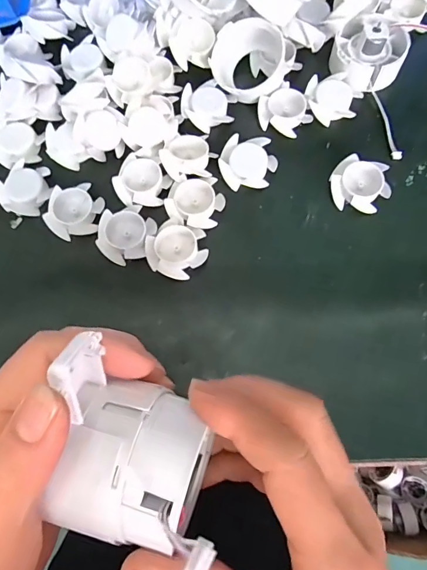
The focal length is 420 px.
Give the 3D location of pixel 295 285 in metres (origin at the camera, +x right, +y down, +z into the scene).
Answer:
(0.055, 0.001, 0.279)

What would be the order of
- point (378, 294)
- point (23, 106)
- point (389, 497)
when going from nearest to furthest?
point (378, 294)
point (23, 106)
point (389, 497)

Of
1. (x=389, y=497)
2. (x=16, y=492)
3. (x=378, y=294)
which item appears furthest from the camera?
(x=389, y=497)

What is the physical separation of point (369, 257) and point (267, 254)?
7.0cm

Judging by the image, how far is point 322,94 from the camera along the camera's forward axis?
1.039 ft

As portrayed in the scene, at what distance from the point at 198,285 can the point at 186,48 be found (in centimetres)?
18.8

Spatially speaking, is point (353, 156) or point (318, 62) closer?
point (353, 156)

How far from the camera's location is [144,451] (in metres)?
0.146

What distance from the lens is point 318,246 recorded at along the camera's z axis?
0.947 feet

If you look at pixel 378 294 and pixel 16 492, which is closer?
pixel 16 492

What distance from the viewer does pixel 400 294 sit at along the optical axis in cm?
27.4

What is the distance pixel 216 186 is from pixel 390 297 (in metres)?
0.141

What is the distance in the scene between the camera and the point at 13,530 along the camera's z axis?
126mm

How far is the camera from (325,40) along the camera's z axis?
0.321 metres

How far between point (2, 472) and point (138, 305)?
6.48 inches

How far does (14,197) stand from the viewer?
29.5cm

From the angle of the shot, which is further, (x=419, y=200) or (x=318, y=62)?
(x=318, y=62)

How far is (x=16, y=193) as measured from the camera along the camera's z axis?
11.66 inches

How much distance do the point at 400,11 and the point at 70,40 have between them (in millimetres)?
270

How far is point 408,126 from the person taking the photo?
0.318 meters

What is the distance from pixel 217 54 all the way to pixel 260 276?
17.3cm

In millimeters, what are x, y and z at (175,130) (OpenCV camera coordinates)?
(-28, -112, 305)

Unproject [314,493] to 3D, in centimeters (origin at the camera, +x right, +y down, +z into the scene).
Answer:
(3.3, 6.8, 13.6)
